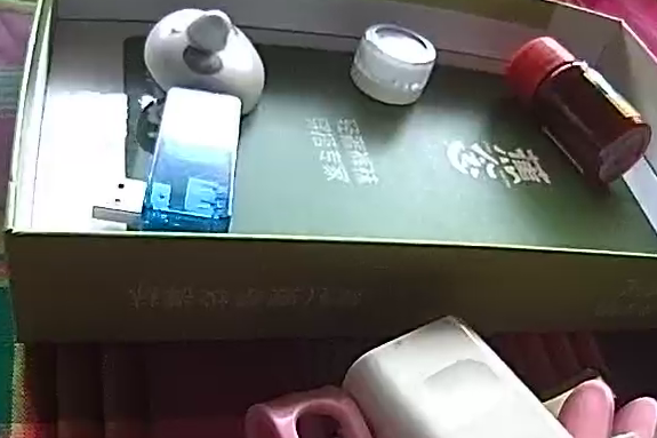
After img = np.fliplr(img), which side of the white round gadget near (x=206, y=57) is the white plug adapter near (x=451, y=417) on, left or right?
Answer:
Left.
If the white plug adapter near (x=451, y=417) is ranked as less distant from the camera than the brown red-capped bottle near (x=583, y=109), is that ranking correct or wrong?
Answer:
Correct.
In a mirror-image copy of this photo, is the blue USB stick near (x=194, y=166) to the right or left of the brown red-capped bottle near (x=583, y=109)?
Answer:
Right.
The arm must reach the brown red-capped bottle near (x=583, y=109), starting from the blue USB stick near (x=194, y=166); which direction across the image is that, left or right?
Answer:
Right.
